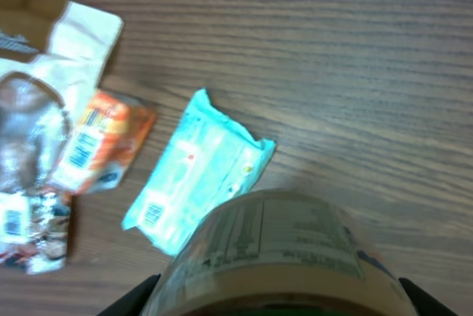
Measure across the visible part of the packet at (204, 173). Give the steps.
True size ≈ 12.1 cm
Edges: (161, 249), (234, 121)
Size in the image = sqrt((234 - 161)^2 + (249 - 121)^2) = 147 px
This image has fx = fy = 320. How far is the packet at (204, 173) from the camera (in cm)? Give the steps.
Distance from the camera = focal length * true size / size in the image = 320 * 12.1 / 147 = 26.3 cm
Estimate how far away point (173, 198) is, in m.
0.252
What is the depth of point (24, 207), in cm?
25.1
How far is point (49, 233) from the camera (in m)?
0.259
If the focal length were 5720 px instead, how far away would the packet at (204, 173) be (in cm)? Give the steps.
Distance from the camera = focal length * true size / size in the image = 5720 * 12.1 / 147 = 470.8 cm
